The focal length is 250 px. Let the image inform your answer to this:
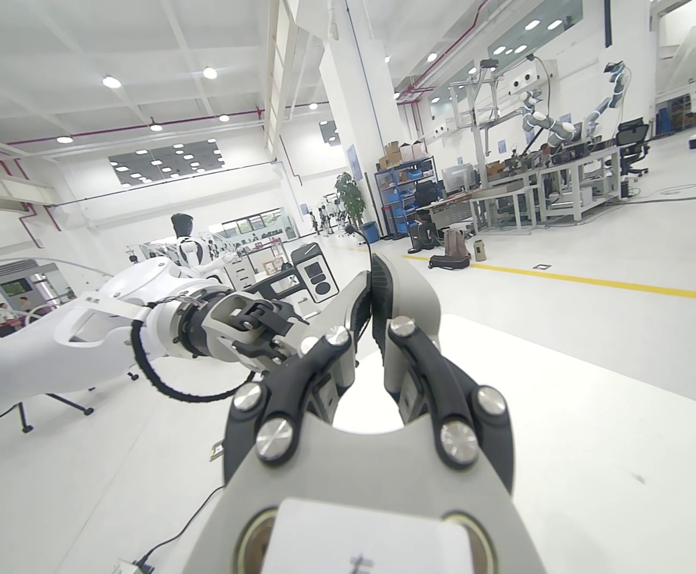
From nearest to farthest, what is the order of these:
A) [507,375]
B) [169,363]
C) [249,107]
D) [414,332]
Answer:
[414,332]
[507,375]
[169,363]
[249,107]

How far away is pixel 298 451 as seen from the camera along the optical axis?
0.187 ft

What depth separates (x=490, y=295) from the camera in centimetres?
219.1

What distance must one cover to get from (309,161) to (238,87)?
7.553ft

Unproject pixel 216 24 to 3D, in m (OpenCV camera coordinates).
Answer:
(-2.800, -4.480, 4.429)

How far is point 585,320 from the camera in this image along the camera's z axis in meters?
1.58

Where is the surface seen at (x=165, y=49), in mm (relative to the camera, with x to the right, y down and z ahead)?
(-3739, -4035, 4437)

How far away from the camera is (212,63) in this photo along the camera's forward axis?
16.909 feet

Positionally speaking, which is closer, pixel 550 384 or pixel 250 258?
pixel 550 384

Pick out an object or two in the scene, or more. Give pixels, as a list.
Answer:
- zip tie (364, 239)

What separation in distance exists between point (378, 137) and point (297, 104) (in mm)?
3475

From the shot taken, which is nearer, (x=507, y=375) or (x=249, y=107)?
(x=507, y=375)

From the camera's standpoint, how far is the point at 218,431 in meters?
1.56

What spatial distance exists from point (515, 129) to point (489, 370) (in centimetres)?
529.9

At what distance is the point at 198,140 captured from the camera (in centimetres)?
647.6

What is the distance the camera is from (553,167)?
10.220ft

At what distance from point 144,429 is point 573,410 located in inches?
103.51

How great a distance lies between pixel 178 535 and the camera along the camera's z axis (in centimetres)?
102.8
